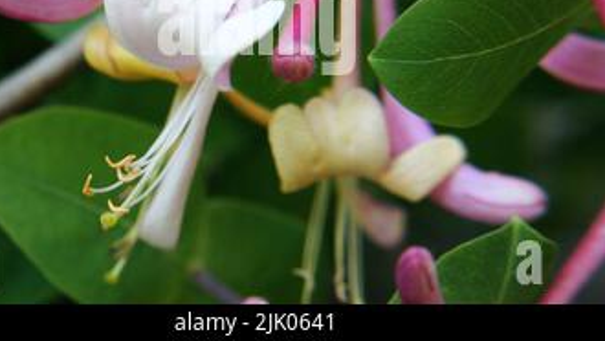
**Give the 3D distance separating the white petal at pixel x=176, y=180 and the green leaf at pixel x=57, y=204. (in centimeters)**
approx. 2.9 cm

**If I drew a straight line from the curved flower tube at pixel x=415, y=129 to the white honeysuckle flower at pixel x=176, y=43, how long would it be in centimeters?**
approx. 4.0 cm

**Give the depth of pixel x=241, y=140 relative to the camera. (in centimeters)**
approx. 32.5 cm

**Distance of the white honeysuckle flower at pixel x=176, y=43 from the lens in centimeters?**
approx. 23.4 cm

